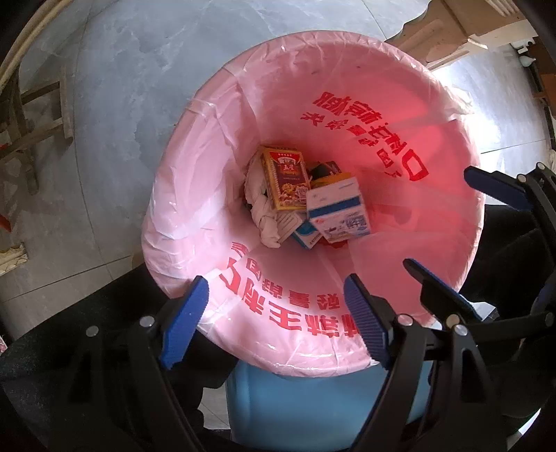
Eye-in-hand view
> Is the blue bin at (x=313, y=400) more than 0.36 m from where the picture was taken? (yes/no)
No.
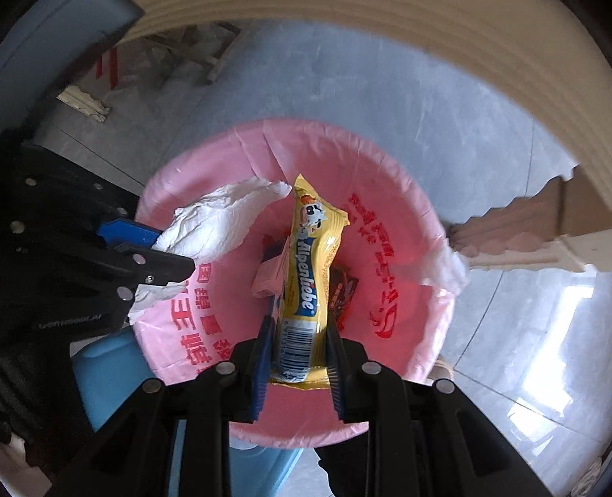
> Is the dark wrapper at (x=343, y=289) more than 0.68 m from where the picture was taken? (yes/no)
No.
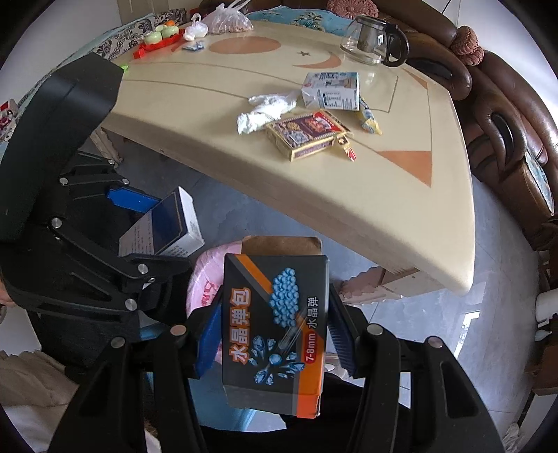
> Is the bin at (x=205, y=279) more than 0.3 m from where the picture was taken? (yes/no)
Yes.
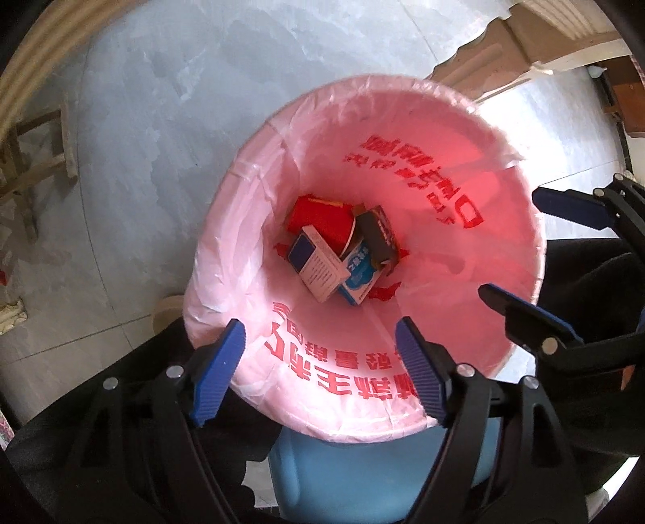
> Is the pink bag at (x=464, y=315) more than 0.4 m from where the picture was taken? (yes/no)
No.
